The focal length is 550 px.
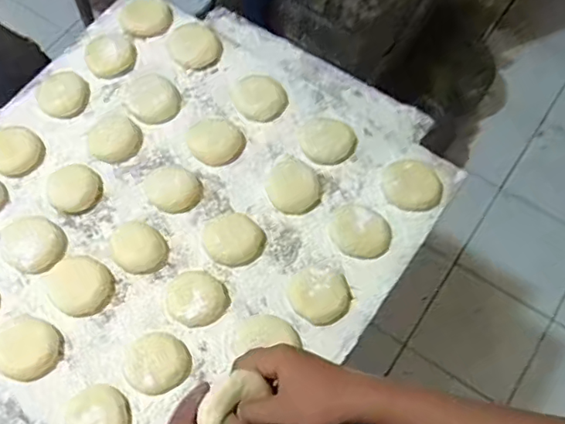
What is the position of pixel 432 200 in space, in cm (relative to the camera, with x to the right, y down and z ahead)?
(19.2, -1.0, 73.5)

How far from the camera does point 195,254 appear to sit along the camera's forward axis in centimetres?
67.8

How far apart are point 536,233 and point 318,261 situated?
1409mm

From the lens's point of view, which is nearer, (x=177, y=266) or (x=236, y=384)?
(x=236, y=384)

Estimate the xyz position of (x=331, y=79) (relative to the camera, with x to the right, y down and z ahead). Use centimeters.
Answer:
(7.2, -20.0, 89.3)

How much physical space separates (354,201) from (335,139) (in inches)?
3.73

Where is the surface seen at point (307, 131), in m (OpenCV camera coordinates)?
(0.031, -0.106, 0.774)

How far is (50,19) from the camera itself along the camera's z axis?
2.186 m

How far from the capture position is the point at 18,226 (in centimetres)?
66.0

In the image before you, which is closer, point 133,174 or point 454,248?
point 133,174

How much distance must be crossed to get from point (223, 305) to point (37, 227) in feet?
0.835

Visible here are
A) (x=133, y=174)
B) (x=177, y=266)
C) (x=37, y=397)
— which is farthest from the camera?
(x=133, y=174)

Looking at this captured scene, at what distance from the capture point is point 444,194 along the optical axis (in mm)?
743

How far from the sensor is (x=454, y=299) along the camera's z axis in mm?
1663

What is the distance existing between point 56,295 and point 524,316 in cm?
141.1

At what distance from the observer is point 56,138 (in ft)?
2.440

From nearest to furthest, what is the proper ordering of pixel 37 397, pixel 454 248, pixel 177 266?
pixel 37 397 → pixel 177 266 → pixel 454 248

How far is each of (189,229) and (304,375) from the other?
297 millimetres

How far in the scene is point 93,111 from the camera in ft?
2.524

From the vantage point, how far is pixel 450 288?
167.1 cm

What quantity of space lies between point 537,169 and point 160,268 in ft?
5.012

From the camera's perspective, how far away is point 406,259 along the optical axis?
689mm

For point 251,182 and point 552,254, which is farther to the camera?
point 552,254
